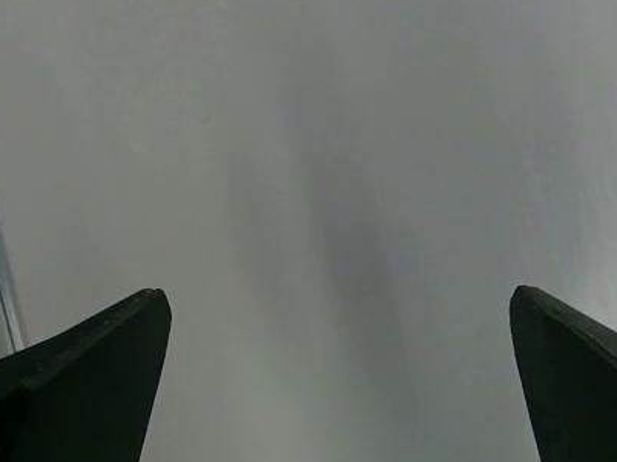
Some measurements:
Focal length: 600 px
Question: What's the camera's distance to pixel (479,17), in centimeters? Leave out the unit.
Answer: 24.1

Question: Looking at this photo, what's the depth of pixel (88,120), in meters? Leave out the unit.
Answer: 0.303

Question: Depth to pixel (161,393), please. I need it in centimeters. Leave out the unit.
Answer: 30.3

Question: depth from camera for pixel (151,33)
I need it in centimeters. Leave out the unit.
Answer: 28.8

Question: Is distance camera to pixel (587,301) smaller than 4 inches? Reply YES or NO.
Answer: NO

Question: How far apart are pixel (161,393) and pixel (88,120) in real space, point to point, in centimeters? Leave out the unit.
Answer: 14.1

